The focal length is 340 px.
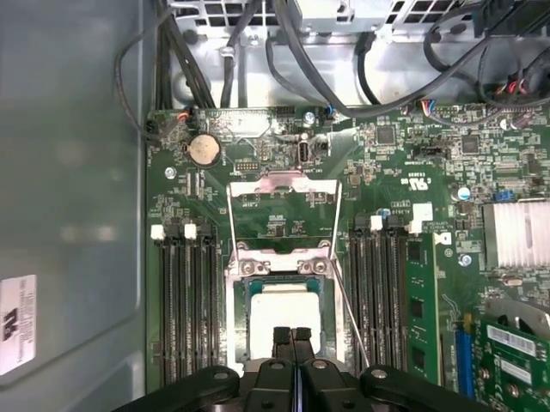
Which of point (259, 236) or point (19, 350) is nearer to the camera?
point (19, 350)

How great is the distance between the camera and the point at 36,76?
12.4 cm

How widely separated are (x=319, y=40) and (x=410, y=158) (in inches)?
4.38

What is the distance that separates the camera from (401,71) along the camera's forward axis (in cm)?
25.0

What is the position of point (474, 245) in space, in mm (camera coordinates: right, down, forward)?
(135, 24, 226)

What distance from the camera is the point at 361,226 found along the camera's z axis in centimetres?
20.9

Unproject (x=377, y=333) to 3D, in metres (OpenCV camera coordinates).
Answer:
(0.067, 0.080, 0.219)

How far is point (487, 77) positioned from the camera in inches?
9.43

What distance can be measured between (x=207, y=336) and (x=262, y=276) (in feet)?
0.169

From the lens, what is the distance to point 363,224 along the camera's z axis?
209 mm

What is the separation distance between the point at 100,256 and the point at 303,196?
125 millimetres

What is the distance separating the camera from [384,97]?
0.811ft

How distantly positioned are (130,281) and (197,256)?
42 millimetres

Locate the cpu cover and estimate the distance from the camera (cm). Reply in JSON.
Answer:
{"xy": [285, 180], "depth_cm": 22.6}

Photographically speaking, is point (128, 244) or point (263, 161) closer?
point (128, 244)

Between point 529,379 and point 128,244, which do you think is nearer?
point 529,379

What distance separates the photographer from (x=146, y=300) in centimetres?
22.1

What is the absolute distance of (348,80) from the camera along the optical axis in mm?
248
